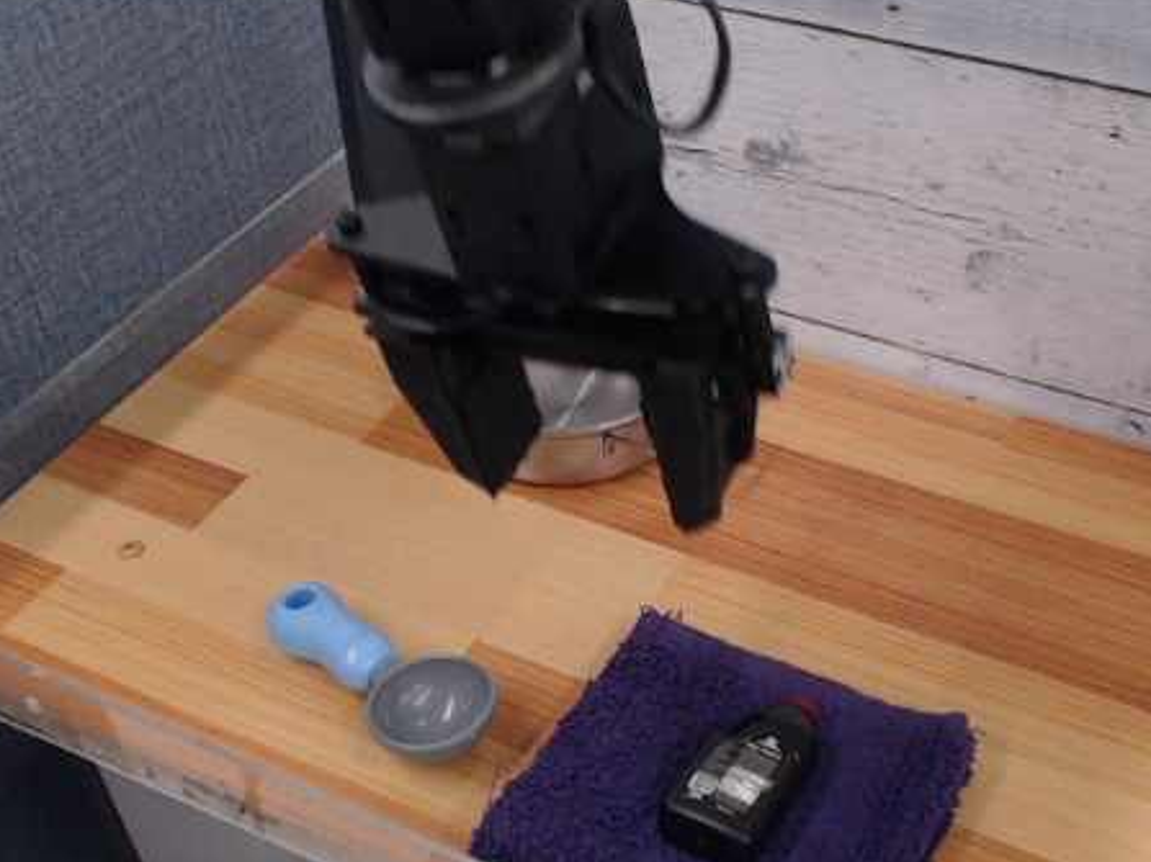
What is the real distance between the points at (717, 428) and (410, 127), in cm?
8.4
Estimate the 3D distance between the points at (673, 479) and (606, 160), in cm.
6.8
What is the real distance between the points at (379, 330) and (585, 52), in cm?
7.8
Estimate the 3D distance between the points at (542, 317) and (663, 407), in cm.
3.6
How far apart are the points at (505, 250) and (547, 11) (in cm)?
4.6
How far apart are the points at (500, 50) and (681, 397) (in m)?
0.076
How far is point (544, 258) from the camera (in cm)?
30.0
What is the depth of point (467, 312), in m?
0.335
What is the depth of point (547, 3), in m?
0.277
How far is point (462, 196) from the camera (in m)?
0.296
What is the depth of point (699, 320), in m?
0.307
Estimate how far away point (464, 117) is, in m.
0.270
